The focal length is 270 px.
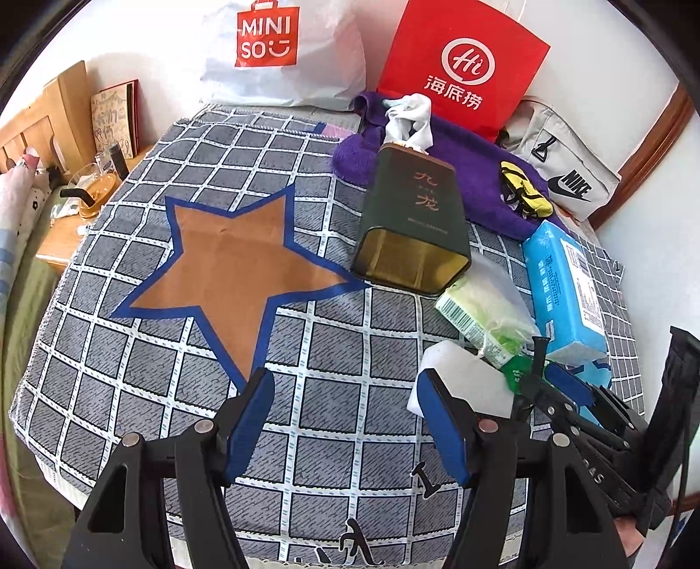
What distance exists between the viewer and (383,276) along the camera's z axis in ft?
0.691

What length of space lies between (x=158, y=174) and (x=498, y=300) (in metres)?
0.354

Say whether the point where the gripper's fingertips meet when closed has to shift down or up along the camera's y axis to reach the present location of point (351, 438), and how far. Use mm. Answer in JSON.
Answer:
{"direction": "down", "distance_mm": 53}

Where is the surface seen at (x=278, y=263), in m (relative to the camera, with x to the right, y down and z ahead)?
(-0.052, -0.032, 0.202)

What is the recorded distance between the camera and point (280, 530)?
12.1cm

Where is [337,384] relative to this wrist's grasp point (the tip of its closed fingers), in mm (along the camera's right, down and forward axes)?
(-5, 18, 41)

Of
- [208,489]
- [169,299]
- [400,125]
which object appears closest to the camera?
[208,489]

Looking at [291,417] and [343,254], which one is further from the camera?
[343,254]

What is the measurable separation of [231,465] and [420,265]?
17.1cm

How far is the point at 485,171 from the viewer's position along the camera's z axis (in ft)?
1.151

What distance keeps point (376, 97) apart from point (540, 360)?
407 mm

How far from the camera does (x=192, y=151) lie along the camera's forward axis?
0.770 feet

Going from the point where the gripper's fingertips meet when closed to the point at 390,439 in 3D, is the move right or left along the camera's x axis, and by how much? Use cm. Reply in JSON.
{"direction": "right", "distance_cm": 3.1}

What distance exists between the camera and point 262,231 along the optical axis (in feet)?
0.694

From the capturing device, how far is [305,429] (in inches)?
6.17

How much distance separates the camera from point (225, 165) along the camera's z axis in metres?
0.240

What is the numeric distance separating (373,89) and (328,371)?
449 mm

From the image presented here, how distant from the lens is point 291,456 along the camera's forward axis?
14.7cm

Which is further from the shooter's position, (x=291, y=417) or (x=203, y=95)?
(x=203, y=95)

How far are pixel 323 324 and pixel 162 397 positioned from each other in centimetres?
12.6

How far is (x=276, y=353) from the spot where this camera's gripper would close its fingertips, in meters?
0.062

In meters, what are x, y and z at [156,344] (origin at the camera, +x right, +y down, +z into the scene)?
(-0.133, 0.028, 0.153)

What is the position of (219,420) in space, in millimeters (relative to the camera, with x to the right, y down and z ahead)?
(-40, 37, 74)

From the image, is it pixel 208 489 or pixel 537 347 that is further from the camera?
pixel 537 347

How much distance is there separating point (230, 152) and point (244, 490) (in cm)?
32.0

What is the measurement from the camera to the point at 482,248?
267mm

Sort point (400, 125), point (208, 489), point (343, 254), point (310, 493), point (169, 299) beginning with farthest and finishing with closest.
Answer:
point (400, 125) → point (343, 254) → point (169, 299) → point (310, 493) → point (208, 489)
